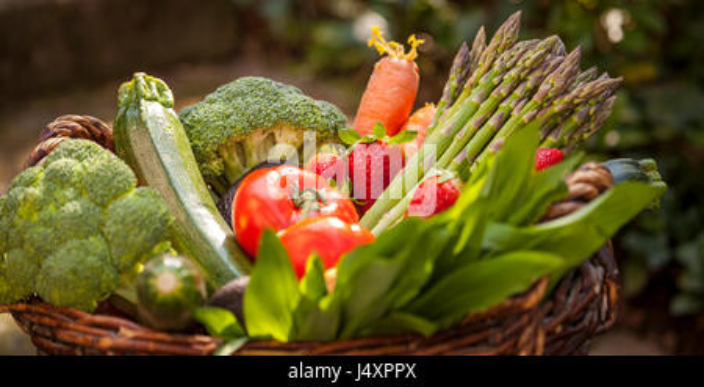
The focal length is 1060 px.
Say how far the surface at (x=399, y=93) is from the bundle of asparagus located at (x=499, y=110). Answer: Roughly 99 millimetres.
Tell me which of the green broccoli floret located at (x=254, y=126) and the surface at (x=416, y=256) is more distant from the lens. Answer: The green broccoli floret located at (x=254, y=126), I'd say.
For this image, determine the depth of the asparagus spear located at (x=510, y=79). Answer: Estimated at 699 millimetres.
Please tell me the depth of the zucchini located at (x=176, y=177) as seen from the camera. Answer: I'd say 683 millimetres.
